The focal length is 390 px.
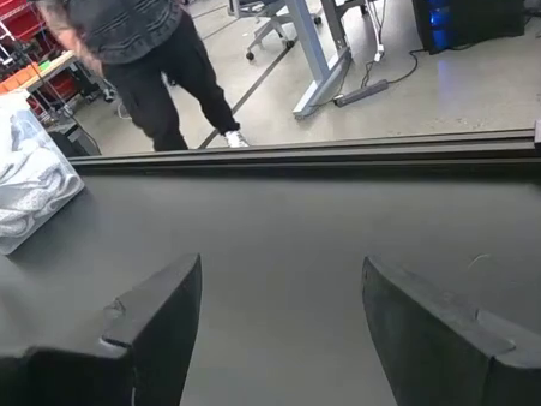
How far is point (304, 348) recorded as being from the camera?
0.236 metres

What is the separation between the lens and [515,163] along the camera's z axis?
27.0 centimetres

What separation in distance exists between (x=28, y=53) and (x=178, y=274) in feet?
13.215

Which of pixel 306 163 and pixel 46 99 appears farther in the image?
pixel 46 99

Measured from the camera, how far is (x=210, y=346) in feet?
0.867

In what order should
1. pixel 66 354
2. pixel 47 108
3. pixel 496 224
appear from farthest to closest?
pixel 47 108
pixel 496 224
pixel 66 354

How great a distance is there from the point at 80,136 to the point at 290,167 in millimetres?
2272

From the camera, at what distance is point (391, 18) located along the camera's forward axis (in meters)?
2.812

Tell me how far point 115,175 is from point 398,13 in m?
2.875

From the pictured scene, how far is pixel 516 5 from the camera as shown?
193.8cm

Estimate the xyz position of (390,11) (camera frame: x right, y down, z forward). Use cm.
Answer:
(88.9, -142.7, 293.0)

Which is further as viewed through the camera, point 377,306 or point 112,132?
point 112,132

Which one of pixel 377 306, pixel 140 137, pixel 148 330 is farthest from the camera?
pixel 140 137

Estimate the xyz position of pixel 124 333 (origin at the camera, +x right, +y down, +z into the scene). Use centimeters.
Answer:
(-2.3, 2.1, 6.1)

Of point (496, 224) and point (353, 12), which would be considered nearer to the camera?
point (496, 224)

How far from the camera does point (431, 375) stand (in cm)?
7.5

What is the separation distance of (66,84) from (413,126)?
3.674 meters

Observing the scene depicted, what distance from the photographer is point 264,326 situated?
0.260m

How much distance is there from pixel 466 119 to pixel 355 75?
35.25 inches

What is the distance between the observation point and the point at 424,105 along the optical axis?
1899mm

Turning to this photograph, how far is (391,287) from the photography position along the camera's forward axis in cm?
8.9

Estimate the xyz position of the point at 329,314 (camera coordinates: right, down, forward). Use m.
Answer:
(0.037, 0.070, 0.248)

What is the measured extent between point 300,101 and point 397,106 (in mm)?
682
